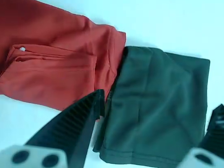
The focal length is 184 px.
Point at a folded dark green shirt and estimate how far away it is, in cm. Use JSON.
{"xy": [163, 73], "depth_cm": 26.1}
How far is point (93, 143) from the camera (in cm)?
26.0
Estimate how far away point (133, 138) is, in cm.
25.2
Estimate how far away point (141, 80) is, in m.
0.25
